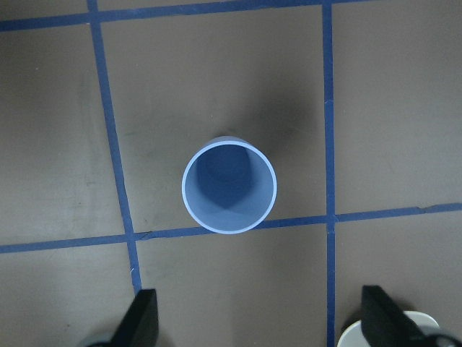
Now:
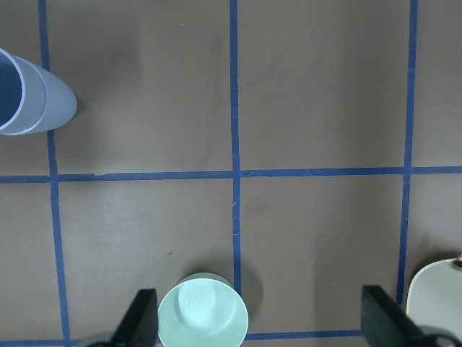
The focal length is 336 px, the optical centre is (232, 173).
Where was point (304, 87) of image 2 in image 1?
[199, 133]
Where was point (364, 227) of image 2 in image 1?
[285, 282]
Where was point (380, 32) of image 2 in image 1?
[287, 60]
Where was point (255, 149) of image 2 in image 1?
[149, 208]
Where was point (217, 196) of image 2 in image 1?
[111, 263]
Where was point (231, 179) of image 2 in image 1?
[124, 244]
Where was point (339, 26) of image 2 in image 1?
[234, 56]
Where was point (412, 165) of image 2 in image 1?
[336, 213]
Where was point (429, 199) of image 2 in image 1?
[358, 248]
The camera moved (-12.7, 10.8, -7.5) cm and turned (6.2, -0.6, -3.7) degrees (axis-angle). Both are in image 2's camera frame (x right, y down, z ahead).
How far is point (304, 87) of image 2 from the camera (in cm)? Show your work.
Same point in image 1: (199, 133)
Lens distortion: small
Corrected for the turn = (199, 133) rotated by (-6.2, 0.6, 3.7) degrees = (204, 168)
Parallax in x = 204 - 304 = -100 px
Pixels from centre = 204 - 232 = -28 px
Depth = (focal length * move right - pixels from centre * move ahead) / parallax = (336 * (-12.7) - (-28) * (-7.5)) / (-100) = (-4267.2 - 210) / (-100) = -4477.2 / (-100) = 44.8 cm
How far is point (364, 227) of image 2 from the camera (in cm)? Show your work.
Same point in image 1: (285, 282)
Lens distortion: small
Corrected for the turn = (285, 282) rotated by (-6.2, 0.6, 3.7) degrees = (282, 328)
Parallax in y = 328 - 227 = 101 px
Pixels from centre = 328 - 173 = 155 px
Depth = (focal length * move down - pixels from centre * move ahead) / parallax = (336 * 10.8 - 155 * (-7.5)) / 101 = (3628.8 - (-1162.5)) / 101 = 4791.3 / 101 = 47.4 cm
